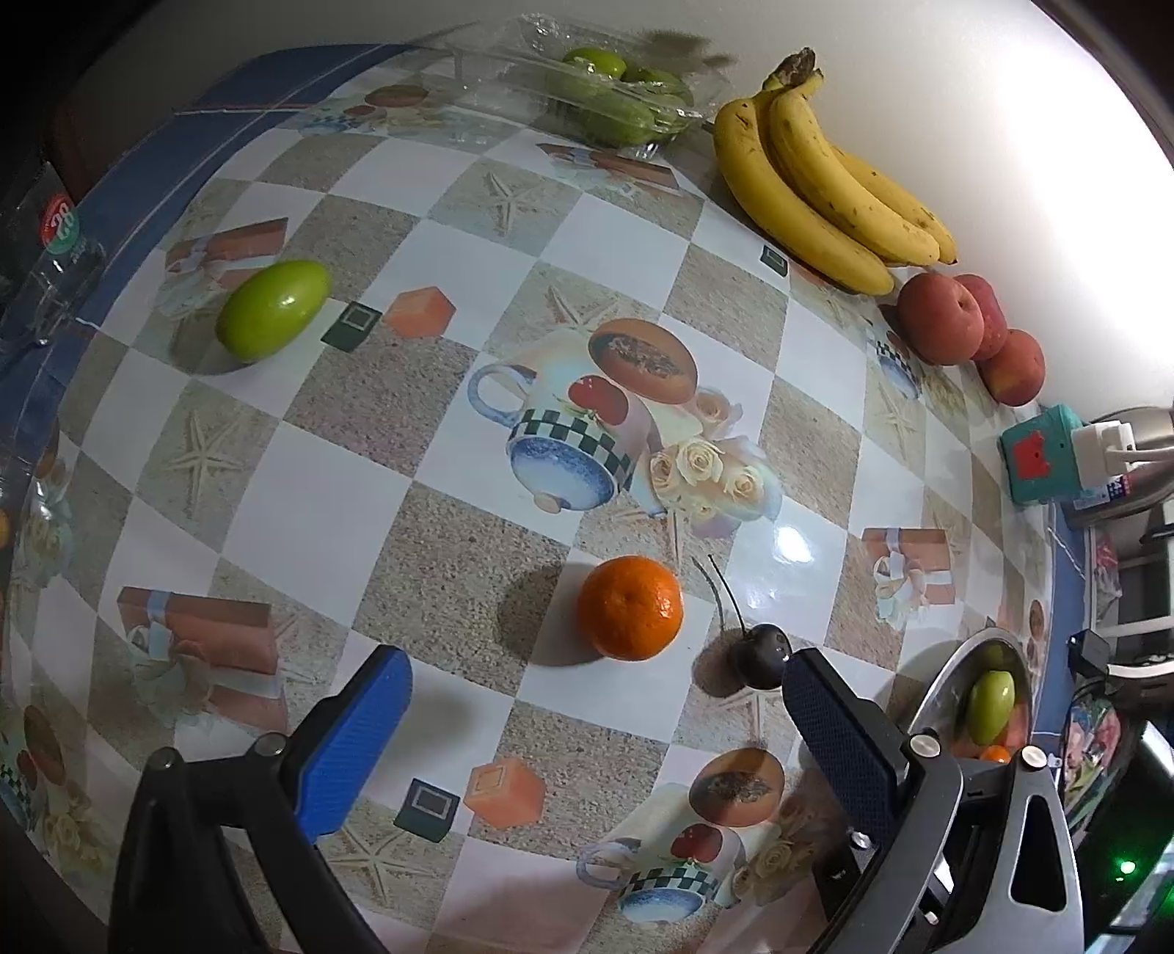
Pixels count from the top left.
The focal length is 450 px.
If the wrist camera were aimed at the green fruit near (274, 309), which way should it pan to aim at the dark cherry near (761, 655), left or right?

Right.

If you listed the objects in the order a Hebrew reader scans a line, which comes last, the dark cherry near (761, 655) or the green fruit near (274, 309)?

The green fruit.

Sorting by position in the frame with the highest in the image listed first, which of the green fruit near (274, 309) or the dark cherry near (761, 655) comes first?

The green fruit.

